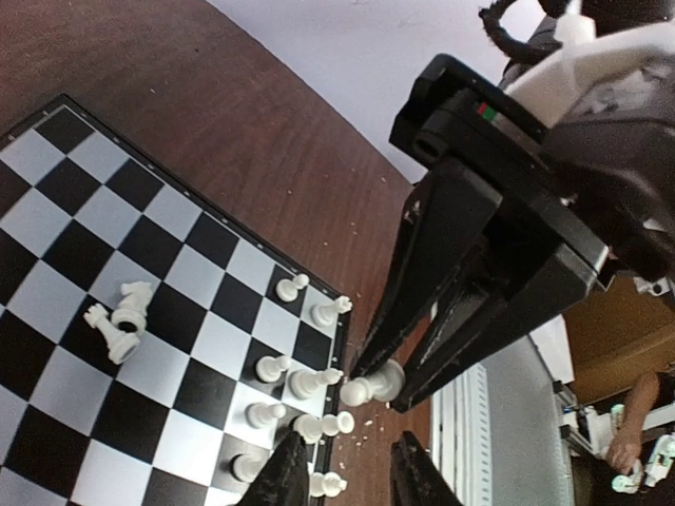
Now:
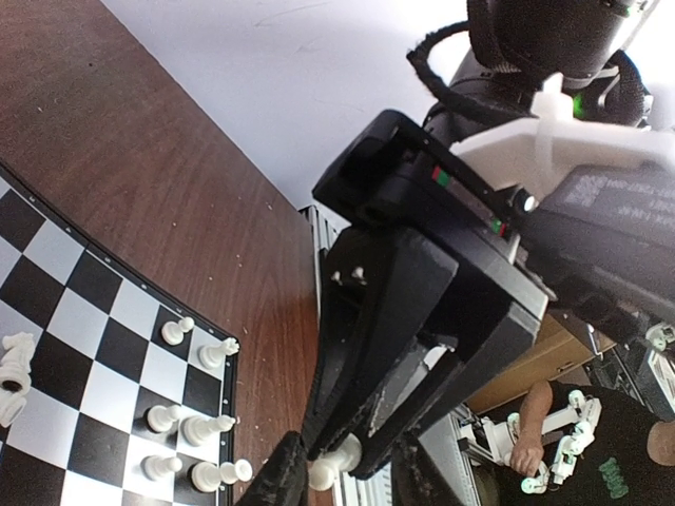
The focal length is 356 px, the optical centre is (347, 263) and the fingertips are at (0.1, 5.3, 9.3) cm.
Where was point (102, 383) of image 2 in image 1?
[215, 331]
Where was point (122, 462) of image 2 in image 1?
[227, 406]
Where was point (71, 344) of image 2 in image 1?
[186, 294]
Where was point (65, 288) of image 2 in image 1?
[184, 244]
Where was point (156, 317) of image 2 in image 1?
[271, 275]
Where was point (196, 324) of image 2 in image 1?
[310, 283]
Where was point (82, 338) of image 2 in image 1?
[198, 290]
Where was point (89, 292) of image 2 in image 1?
[206, 249]
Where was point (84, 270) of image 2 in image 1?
[202, 229]
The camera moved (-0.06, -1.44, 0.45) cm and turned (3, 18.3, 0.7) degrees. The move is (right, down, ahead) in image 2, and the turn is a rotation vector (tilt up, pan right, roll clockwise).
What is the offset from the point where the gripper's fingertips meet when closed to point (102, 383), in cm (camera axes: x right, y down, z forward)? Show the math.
In image 1: (215, 331)
Lens distortion: too large to triangulate
Estimated depth ≈ 15.3 cm
Right of the camera ≈ -13.2 cm
Down from the camera ≈ 6.5 cm
Offset = (right, down, depth) − fingertips = (-13.2, 6.5, 15.3) − (0.1, 5.3, 9.3) = (-13.3, 1.2, 6.0) cm
Between the fingers? no
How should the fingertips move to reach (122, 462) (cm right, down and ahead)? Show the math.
In image 1: (227, 406)
Lens distortion: too large to triangulate
Estimated depth ≈ 13.8 cm
Right of the camera ≈ -11.6 cm
Down from the camera ≈ 10.2 cm
Offset = (right, down, depth) − fingertips = (-11.6, 10.2, 13.8) − (0.1, 5.3, 9.3) = (-11.7, 4.9, 4.5) cm
Between the fingers? no
